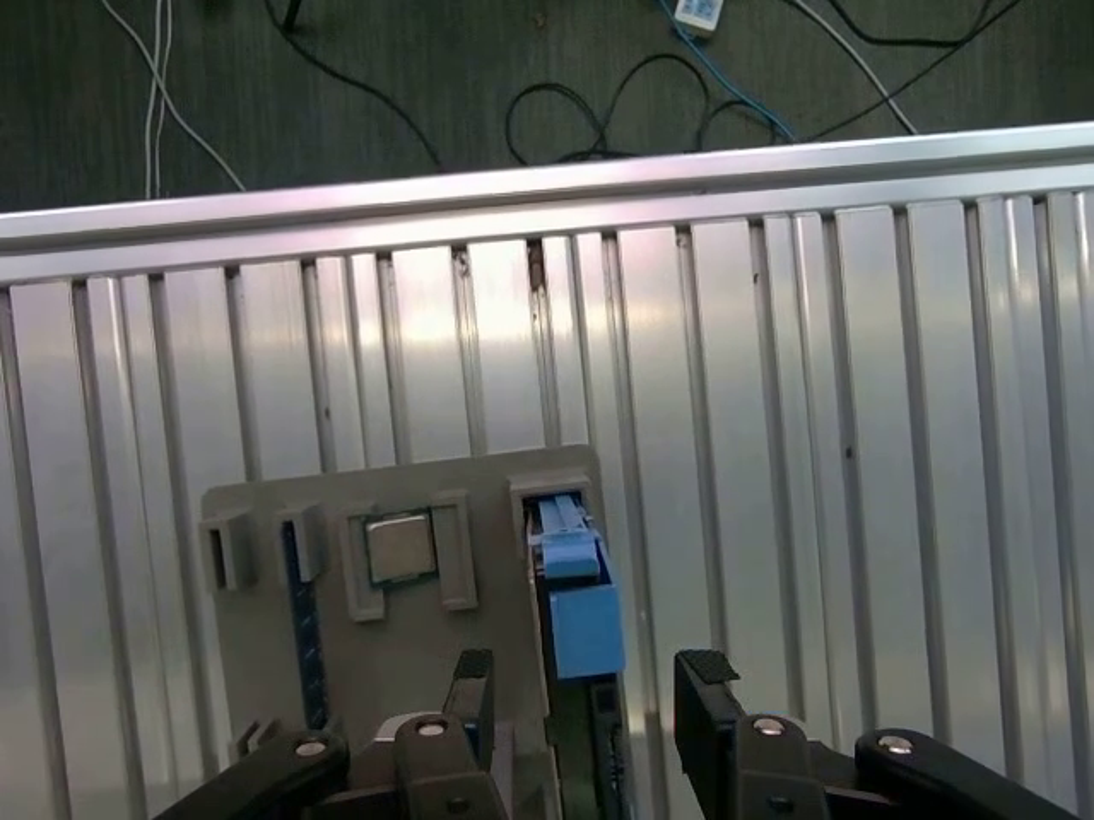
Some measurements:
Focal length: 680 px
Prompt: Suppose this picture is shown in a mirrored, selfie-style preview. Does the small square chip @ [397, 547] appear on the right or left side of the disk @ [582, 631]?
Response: right

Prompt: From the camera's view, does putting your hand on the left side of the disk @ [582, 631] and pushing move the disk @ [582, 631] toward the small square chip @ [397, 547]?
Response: no

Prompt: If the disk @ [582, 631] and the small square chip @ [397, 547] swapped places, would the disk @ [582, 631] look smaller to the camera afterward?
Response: yes

